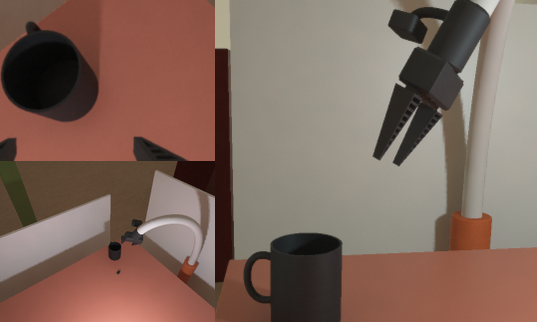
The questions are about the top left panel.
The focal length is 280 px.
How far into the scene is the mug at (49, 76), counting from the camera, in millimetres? Approximately 393 mm.
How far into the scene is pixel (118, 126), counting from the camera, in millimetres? Approximately 367 mm.
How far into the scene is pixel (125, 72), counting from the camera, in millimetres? Approximately 383 mm.
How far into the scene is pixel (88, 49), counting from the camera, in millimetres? Approximately 399 mm.
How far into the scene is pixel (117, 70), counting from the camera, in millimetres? Approximately 386 mm.
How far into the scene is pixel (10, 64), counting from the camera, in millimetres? Approximately 308 mm.
